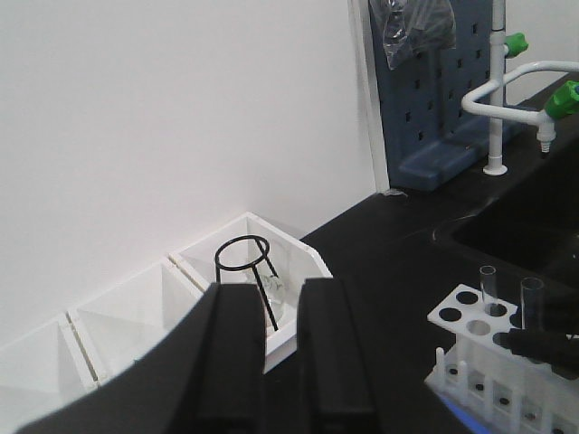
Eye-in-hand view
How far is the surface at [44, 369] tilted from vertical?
2 degrees

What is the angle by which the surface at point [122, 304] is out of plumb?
5 degrees

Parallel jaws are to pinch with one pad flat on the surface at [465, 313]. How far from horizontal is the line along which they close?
87 degrees

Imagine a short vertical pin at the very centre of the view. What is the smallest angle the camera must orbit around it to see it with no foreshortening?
31 degrees

